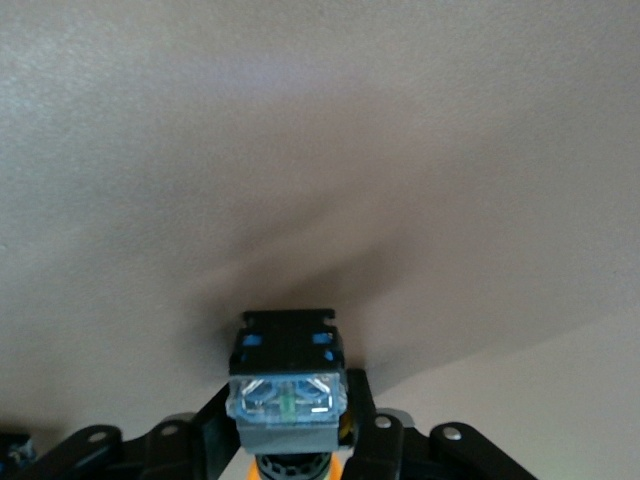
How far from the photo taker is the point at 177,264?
122 millimetres

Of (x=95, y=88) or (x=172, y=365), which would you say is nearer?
(x=95, y=88)

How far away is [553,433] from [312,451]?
0.129m

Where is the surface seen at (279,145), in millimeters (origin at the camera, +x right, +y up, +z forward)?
(-12, 27, 106)

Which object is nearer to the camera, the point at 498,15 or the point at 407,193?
the point at 498,15

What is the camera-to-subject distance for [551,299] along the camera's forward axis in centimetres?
14.1

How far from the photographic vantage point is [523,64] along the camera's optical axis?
100 millimetres

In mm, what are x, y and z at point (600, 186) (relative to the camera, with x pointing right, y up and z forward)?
(86, 18, 119)

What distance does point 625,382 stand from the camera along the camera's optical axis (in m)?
0.168

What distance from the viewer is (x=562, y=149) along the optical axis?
11.2 cm

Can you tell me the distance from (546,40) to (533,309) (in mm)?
91

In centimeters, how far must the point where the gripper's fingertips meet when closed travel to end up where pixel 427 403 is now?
5.5

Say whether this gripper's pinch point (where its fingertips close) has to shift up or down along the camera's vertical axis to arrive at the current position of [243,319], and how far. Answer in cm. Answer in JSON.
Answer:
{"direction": "up", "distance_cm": 3.6}

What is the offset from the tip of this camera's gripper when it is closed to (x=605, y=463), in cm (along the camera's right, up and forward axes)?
(15.6, -5.1, 3.5)

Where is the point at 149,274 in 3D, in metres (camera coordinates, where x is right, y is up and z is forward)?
(-0.055, -0.010, 0.123)

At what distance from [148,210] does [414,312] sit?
0.094 metres

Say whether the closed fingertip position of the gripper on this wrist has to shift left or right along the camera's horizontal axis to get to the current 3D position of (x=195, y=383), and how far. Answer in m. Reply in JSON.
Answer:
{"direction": "left", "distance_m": 0.039}

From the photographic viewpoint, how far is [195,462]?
9.1cm

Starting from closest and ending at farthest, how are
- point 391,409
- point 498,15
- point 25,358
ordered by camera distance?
1. point 498,15
2. point 25,358
3. point 391,409

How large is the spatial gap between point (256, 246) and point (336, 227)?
2.6 cm

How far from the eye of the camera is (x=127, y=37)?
3.56 inches

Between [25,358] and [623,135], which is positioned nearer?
[623,135]

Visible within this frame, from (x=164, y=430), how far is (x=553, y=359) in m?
0.148

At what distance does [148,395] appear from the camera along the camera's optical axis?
0.491 feet

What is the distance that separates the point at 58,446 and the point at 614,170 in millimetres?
179

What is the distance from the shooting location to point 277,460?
0.438ft

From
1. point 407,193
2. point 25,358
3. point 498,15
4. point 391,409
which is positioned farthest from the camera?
point 391,409
